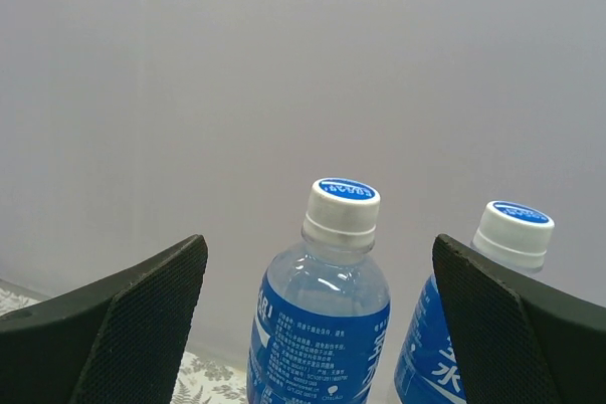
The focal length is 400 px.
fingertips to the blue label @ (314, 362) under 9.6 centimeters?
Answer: yes
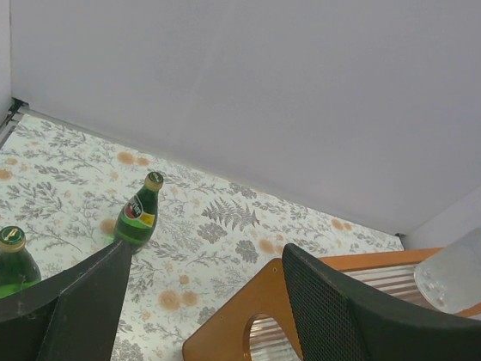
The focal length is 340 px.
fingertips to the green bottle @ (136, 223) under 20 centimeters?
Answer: no
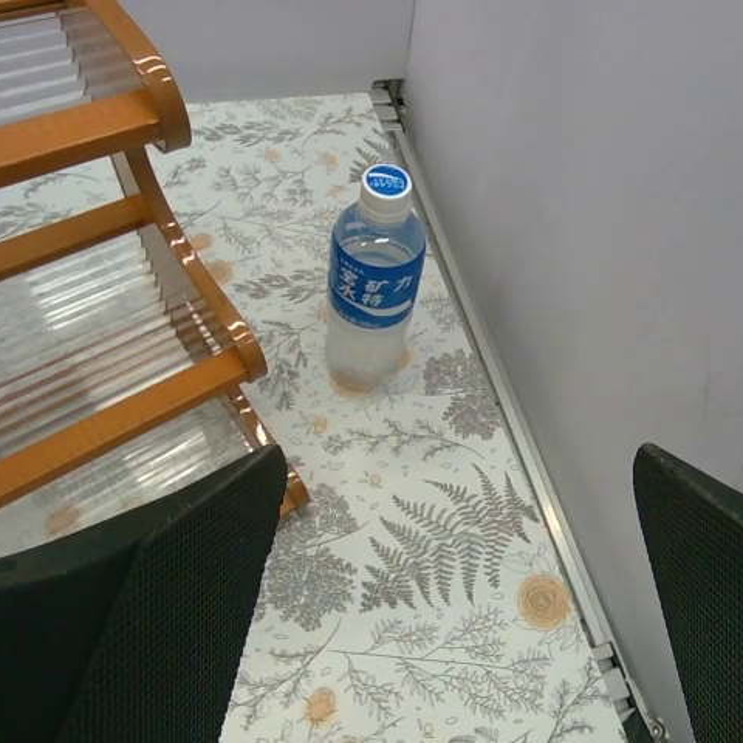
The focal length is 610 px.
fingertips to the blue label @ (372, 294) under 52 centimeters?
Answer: yes
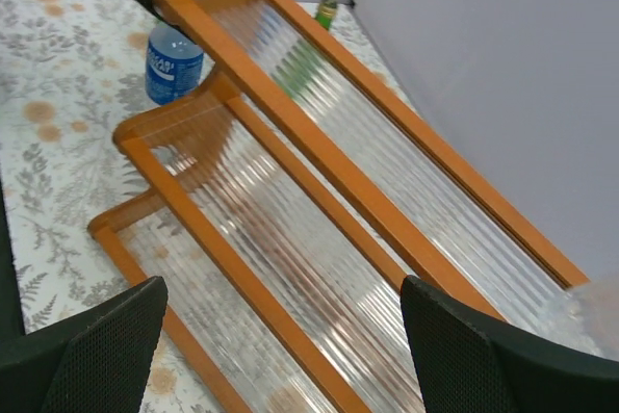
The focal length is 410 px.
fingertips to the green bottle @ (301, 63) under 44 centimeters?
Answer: yes
